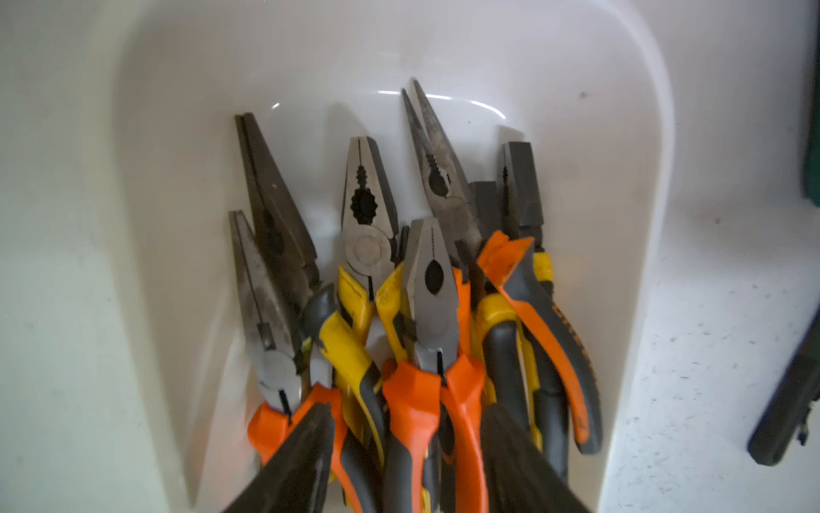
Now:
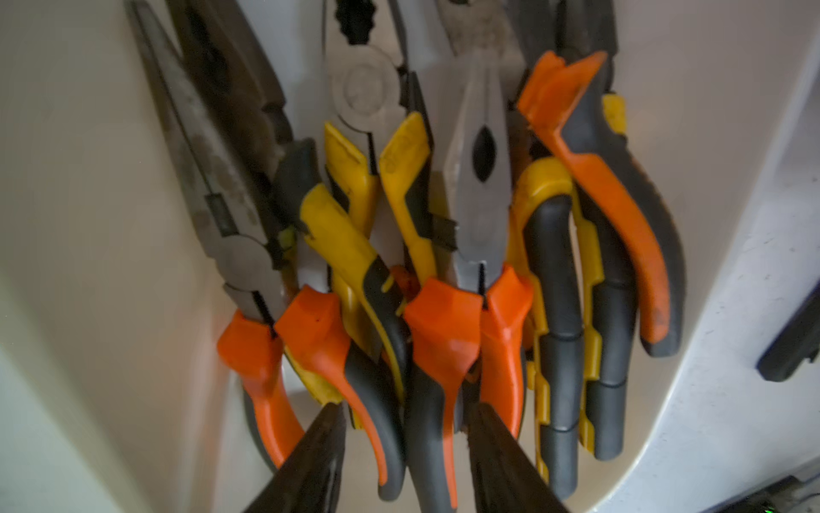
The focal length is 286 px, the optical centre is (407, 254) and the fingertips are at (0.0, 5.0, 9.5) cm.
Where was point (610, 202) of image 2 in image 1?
[539, 335]
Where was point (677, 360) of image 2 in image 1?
[603, 456]
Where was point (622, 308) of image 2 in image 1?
[556, 410]
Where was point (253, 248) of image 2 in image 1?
[284, 359]
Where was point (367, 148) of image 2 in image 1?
[368, 285]
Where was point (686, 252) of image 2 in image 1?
[596, 373]
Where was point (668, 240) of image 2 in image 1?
[581, 365]
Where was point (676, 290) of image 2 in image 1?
[591, 402]
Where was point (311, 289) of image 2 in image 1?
[321, 386]
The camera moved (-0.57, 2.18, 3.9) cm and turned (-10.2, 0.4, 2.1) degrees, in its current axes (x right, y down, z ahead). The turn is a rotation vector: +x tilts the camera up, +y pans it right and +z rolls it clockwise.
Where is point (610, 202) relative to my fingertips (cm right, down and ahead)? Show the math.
Match in image 1: (539, 335)
Lens distortion: small
With the camera's turn undone = (539, 335) rotated by (10.2, -0.4, -2.1) degrees = (534, 277)
Parallax in x = 534 - 610 = -76 px
Pixels from centre = 534 - 407 = 127 px
Depth = (focal length * move right - pixels from centre * move ahead) / parallax = (286 * (-0.57) - 127 * 3.9) / (-76) = (-163.02 - 495.3) / (-76) = -658.32 / (-76) = 8.7 cm
Right of the camera = (x - centre x) * depth / focal length = (610 - 407) * 8.7 / 286 = 6.2 cm
Down from the camera = (y - centre y) * depth / focal length = (202 - 254) * 8.7 / 286 = -1.6 cm
From the fingertips = (right, down, depth) - fingertips = (6.2, -1.6, 8.7) - (0.0, 5.0, 9.5) = (6.2, -6.6, -0.8) cm
Between the fingers? no
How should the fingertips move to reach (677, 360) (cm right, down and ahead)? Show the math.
Match in image 1: (603, 456)
Lens distortion: small
With the camera's turn undone = (603, 456) rotated by (10.2, -0.4, -2.1) degrees = (587, 381)
Parallax in x = 587 - 677 = -90 px
Pixels from centre = 587 - 407 = 180 px
Depth = (focal length * move right - pixels from centre * move ahead) / parallax = (286 * (-0.57) - 180 * 3.9) / (-90) = (-163.02 - 702) / (-90) = -865.02 / (-90) = 9.6 cm
Right of the camera: about 9.1 cm
Down from the camera: about 3.3 cm
From the fingertips = (right, down, depth) - fingertips = (9.1, 3.3, 9.6) - (0.0, 5.0, 9.5) = (9.1, -1.7, 0.1) cm
Between the fingers? no
